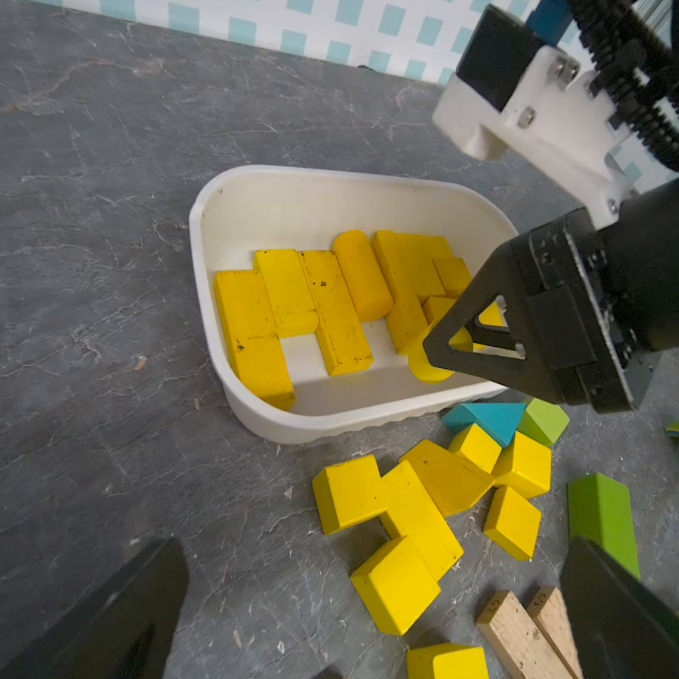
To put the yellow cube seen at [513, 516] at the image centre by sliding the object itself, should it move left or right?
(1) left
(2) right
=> (1)
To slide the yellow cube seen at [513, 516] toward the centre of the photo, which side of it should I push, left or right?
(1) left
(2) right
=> (2)
